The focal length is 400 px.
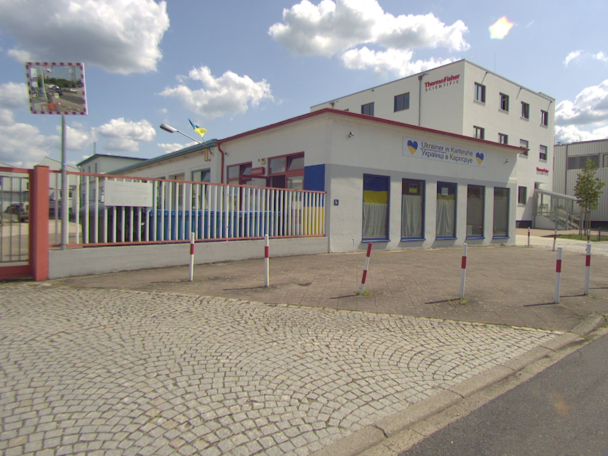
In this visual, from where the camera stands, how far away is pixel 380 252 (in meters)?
13.6

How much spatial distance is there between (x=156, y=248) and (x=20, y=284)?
257 cm

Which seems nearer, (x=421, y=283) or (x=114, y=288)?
(x=114, y=288)

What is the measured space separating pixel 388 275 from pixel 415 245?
7.13m

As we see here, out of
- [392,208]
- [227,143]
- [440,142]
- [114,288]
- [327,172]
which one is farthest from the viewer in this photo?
[227,143]

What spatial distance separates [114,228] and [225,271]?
245 cm

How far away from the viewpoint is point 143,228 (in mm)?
9351

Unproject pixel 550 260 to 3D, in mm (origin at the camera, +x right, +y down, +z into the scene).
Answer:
(7787, 987, 12468)

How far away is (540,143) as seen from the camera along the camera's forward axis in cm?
4074

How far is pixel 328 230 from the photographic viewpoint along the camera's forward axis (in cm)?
1342

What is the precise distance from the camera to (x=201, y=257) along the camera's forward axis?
10.00 meters

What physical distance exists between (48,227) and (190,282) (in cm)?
281

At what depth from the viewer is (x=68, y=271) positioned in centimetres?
793

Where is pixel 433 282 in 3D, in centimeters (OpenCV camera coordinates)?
(262, 106, 807)

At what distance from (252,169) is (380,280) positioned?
402 inches

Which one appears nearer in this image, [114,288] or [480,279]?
[114,288]

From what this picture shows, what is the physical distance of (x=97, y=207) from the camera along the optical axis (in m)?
8.68

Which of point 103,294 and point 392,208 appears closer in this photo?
point 103,294

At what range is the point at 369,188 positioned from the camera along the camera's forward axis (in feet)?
47.0

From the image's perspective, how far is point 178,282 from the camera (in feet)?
25.3

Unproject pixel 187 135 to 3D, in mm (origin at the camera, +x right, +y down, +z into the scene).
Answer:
(-5491, -4204, 19308)

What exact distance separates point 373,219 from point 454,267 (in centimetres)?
467

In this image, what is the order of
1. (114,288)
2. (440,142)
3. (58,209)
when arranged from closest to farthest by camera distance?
1. (114,288)
2. (58,209)
3. (440,142)
